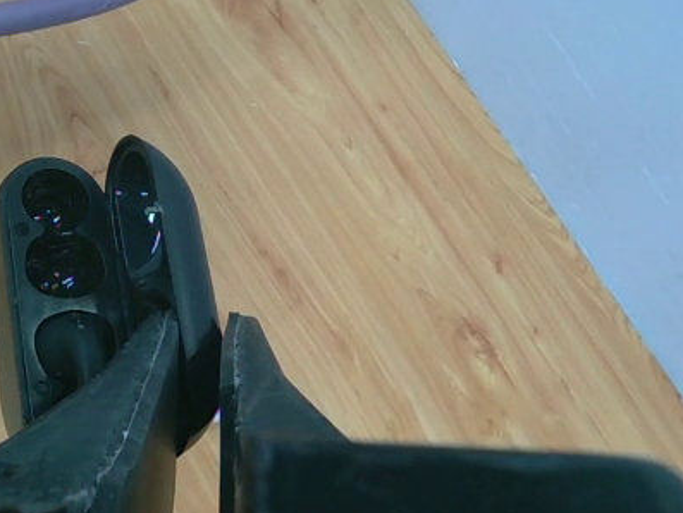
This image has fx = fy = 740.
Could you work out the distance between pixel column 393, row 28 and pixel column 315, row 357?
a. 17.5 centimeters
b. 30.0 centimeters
b

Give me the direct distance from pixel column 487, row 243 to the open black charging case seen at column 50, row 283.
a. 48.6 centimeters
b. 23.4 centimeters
a

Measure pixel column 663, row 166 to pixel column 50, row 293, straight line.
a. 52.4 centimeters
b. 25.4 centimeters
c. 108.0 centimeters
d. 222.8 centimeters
a

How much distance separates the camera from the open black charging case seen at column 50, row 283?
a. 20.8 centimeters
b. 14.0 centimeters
b

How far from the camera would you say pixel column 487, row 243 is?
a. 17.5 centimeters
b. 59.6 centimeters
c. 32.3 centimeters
b

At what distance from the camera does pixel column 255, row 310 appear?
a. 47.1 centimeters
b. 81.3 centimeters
a

